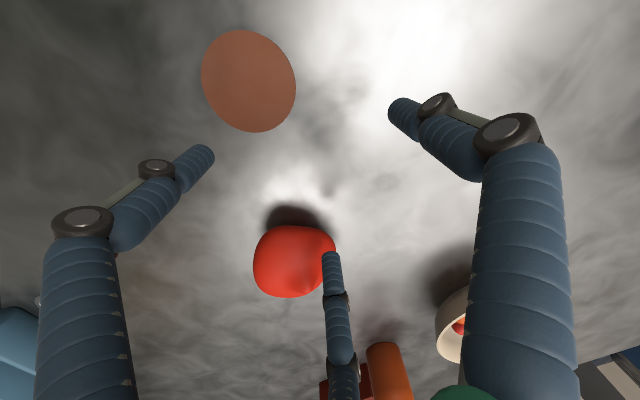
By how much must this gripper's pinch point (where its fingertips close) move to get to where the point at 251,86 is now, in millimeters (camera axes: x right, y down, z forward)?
(-44, -72, 9)

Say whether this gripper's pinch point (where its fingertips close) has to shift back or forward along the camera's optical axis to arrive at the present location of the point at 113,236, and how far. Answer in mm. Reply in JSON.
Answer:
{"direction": "back", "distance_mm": 86}

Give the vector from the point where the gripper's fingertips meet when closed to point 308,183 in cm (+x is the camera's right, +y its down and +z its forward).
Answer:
(-0.5, -0.4, 5.9)

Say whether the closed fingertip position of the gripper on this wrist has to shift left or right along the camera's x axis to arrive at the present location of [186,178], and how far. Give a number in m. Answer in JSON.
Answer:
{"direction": "left", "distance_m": 0.061}

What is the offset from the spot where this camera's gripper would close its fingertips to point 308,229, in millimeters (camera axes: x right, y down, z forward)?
(-5, 40, 63)

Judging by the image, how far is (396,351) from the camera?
0.372 m

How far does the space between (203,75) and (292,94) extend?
64mm

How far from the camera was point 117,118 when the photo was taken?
0.188 metres

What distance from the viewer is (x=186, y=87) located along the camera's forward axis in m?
0.178

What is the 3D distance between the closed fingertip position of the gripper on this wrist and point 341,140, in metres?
0.060

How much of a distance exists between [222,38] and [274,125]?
0.211ft

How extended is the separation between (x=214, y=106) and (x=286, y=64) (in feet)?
0.207

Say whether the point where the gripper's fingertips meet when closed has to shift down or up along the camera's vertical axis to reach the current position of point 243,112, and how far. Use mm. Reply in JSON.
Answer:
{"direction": "up", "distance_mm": 57}

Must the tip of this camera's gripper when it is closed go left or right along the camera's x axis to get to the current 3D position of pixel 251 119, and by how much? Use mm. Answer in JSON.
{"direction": "left", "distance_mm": 48}

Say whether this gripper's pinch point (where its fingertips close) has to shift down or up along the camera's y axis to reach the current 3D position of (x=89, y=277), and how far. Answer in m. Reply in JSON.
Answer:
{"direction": "down", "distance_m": 0.032}

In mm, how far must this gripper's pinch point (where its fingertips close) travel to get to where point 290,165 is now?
56

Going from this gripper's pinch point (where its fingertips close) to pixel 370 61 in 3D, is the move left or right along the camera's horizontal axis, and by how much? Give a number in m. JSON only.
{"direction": "right", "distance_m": 0.043}

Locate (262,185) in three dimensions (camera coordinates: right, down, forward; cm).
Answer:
(-5.4, -1.4, 22.5)

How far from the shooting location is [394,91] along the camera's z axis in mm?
185

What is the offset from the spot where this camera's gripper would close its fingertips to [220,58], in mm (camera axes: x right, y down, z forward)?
(-63, -87, -1)
